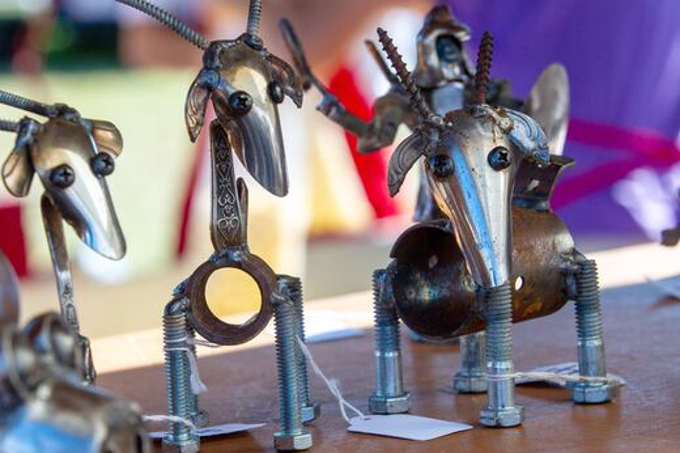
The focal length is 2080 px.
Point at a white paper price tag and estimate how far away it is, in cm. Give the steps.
Location: (406, 427)
Edge pixels: (351, 424), (471, 428)
Span in pixels = √((471 − 351)² + (428 − 424)²) = 120 px
Physical span ≈ 5.6 cm
Depth = focal length × physical span / span in pixels = 2080 × 5.6 / 120 = 97.1 cm
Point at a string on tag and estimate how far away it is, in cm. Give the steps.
Location: (557, 377)
Edge pixels: (487, 375), (624, 380)
Span in pixels = √((624 − 487)² + (380 − 375)²) = 137 px
Physical span ≈ 6.5 cm
Depth = focal length × physical span / span in pixels = 2080 × 6.5 / 137 = 98.7 cm
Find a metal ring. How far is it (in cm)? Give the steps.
Location: (211, 318)
Edge pixels: (207, 339), (255, 255)
Span in pixels = √((255 − 207)² + (339 − 255)²) = 97 px
Physical span ≈ 4.4 cm
Depth = focal length × physical span / span in pixels = 2080 × 4.4 / 97 = 94.4 cm
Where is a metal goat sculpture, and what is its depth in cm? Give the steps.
Location: (484, 249)
Edge pixels: (484, 37), (508, 426)
Span in pixels = √((508 − 484)² + (426 − 37)²) = 390 px
Physical span ≈ 18.3 cm
Depth = focal length × physical span / span in pixels = 2080 × 18.3 / 390 = 97.6 cm
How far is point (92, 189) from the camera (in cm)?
90.5
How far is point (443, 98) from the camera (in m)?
1.171
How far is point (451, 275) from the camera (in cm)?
98.3
